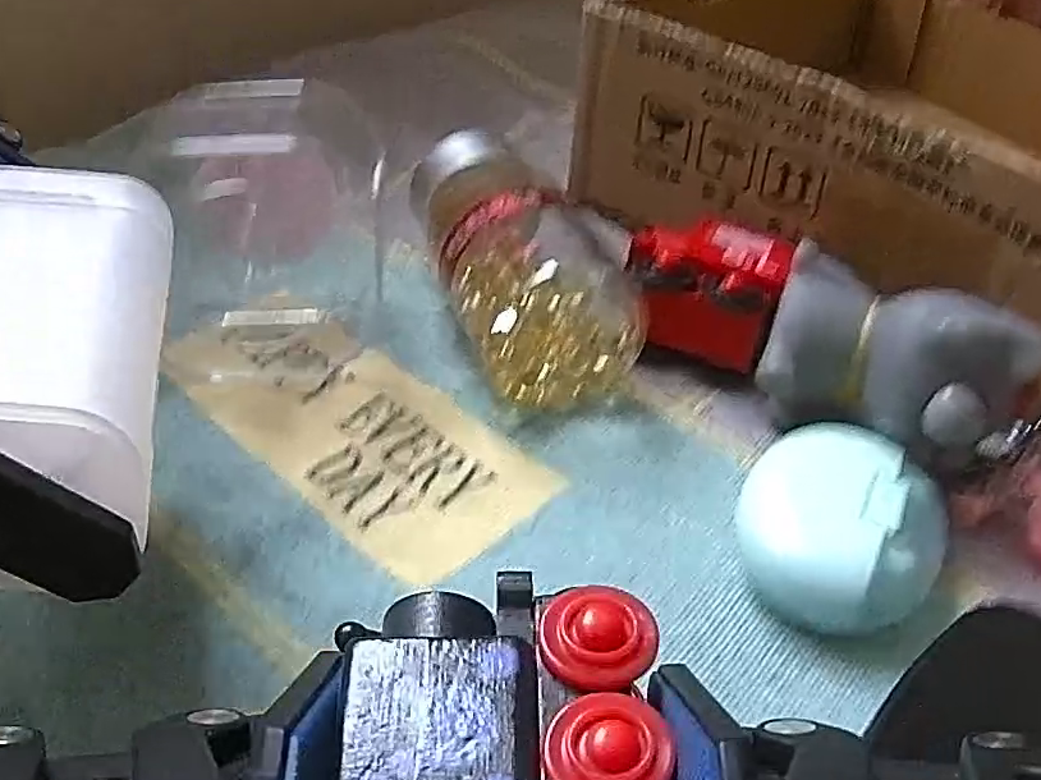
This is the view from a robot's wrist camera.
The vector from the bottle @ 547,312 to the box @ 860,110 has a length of 0.111 metres.
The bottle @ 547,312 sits 0.242 metres from the camera.
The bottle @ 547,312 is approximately 0.041 metres in width.
